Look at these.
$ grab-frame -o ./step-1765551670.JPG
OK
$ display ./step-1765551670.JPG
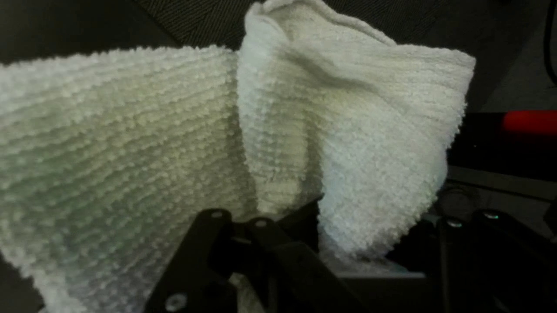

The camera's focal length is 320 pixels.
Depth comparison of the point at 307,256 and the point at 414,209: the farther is the point at 414,209.
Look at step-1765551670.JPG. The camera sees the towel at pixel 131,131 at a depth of 119 millimetres.
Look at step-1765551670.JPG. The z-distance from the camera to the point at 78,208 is 108 millimetres.
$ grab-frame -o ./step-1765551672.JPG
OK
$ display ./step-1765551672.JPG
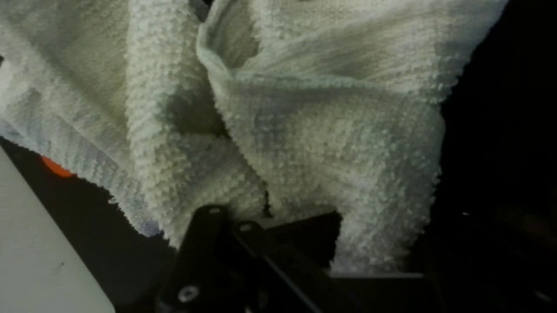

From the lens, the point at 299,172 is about 124 millimetres away.
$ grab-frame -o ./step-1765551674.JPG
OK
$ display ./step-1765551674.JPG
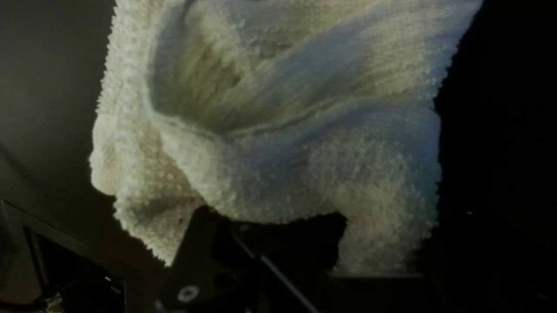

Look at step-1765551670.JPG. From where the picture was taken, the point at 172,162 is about 129 millimetres away.
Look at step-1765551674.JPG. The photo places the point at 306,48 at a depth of 107 millimetres.
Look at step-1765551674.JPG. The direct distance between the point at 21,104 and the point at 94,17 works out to 103 millimetres.
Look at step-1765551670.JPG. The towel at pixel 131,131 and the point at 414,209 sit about 112 millimetres from each other.
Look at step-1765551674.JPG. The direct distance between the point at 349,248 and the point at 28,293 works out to 456 millimetres.
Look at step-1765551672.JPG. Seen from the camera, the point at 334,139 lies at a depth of 114 millimetres.
